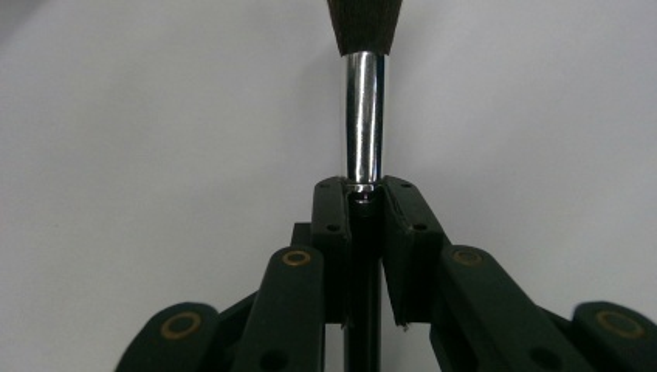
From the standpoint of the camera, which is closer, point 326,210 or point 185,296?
point 326,210

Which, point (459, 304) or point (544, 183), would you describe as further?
point (544, 183)

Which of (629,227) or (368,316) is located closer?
(368,316)

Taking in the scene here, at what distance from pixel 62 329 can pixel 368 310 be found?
126mm

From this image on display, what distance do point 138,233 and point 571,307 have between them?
6.66 inches

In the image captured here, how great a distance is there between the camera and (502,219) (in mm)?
127

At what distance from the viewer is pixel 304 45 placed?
0.430 feet

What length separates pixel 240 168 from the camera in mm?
131

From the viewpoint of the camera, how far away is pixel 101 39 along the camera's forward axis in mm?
134

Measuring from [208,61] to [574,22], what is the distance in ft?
0.467

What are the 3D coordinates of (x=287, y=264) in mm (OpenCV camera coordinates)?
(-9, 16, 69)

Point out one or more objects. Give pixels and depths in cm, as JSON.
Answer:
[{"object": "makeup brush", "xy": [363, 117], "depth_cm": 8.3}]

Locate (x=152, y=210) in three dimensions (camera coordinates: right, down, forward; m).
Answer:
(-0.069, 0.009, 0.132)

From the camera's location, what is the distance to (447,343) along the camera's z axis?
0.068m

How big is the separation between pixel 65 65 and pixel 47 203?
2.20 inches

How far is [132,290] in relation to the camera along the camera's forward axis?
13.2 cm

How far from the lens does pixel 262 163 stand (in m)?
0.131

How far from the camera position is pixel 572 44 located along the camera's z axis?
12.8cm
